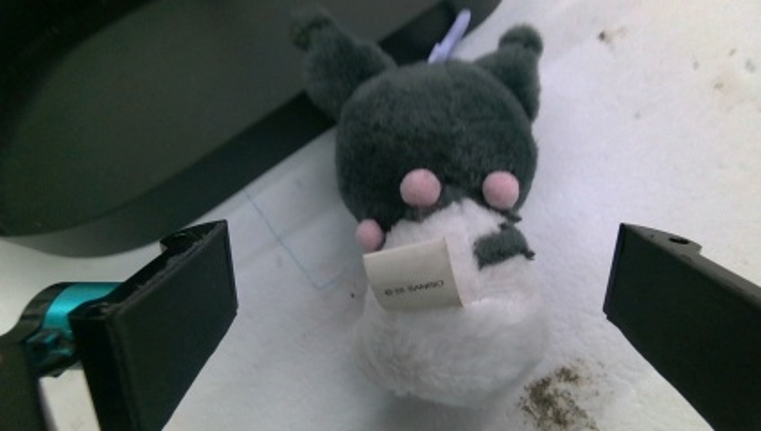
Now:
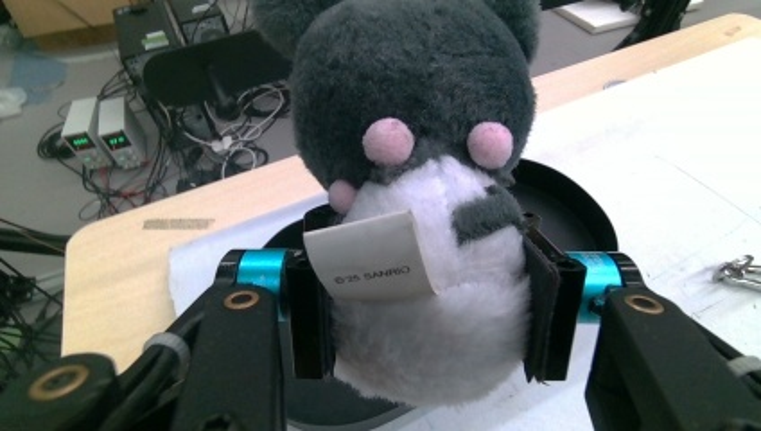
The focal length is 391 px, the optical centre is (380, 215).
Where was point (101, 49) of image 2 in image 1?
out of view
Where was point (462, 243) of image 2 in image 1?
moved
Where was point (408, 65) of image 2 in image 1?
moved
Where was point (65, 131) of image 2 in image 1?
out of view
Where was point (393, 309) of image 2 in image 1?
moved
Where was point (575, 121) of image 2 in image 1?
out of view
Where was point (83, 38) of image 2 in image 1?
out of view
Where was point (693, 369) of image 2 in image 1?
on the gripper
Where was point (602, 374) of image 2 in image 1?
on the gripper
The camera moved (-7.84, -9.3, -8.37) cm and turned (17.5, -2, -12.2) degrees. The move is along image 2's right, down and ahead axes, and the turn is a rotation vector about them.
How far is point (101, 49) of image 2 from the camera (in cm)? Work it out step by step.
Same point in image 1: out of view, so can't triangulate
Estimated depth ~ 190.8 cm
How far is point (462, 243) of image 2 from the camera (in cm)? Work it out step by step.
Same point in image 1: it moved, so can't triangulate
Estimated depth ~ 7.2 cm
